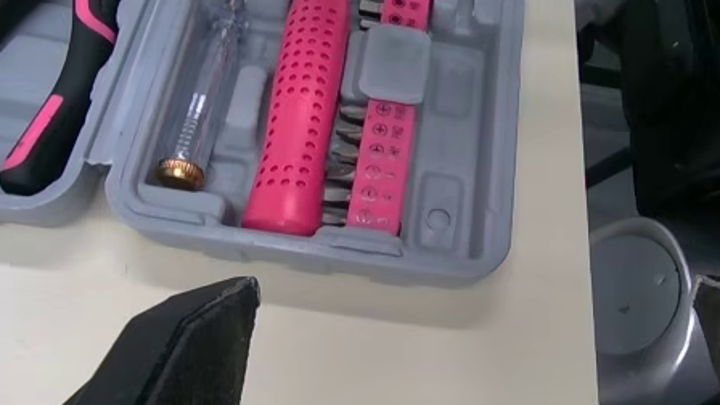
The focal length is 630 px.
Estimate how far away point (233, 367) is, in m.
0.088
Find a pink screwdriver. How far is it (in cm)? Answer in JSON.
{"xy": [286, 193], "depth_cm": 19.0}
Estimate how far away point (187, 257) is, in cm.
19.2
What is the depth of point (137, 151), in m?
0.184
